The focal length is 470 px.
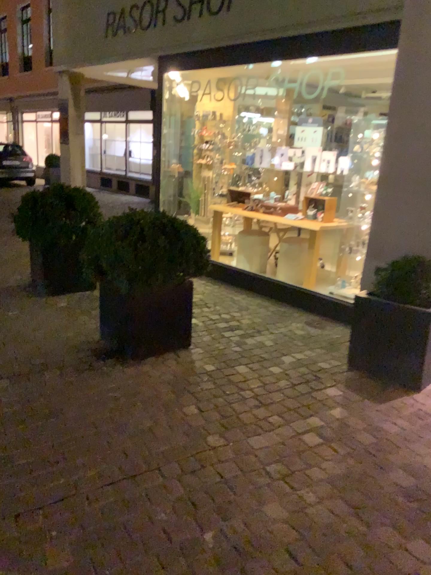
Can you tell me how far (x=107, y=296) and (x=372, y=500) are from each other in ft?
6.41

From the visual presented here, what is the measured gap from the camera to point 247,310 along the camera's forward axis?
14.4 ft

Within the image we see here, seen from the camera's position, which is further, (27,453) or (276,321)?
(276,321)

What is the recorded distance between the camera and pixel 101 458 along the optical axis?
2.19 metres

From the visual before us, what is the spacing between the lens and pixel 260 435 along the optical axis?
2.43 meters

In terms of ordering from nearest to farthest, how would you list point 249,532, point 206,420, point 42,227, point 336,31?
1. point 249,532
2. point 206,420
3. point 336,31
4. point 42,227

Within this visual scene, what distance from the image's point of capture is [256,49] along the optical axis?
436cm

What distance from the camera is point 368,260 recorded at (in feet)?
12.3

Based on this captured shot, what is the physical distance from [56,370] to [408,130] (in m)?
2.96

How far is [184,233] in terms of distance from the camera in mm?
3160

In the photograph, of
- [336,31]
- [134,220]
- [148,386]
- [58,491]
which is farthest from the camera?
[336,31]

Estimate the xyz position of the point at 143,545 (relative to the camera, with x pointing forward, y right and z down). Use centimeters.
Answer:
(172, -26, 96)

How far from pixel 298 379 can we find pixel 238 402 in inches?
19.9

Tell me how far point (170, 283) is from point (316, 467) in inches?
57.6

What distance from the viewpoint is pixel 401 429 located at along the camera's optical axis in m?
2.52

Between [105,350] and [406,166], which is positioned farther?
[406,166]

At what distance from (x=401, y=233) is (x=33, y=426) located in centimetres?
281

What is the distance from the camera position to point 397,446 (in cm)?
236

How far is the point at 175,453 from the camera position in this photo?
2248 mm

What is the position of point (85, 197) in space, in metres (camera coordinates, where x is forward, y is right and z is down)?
(4.51, -1.23, -0.80)

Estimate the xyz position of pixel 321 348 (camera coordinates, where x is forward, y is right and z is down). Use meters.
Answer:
(3.57, 0.80, 0.50)

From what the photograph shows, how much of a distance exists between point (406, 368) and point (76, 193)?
3.23m

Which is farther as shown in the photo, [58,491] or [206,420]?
[206,420]
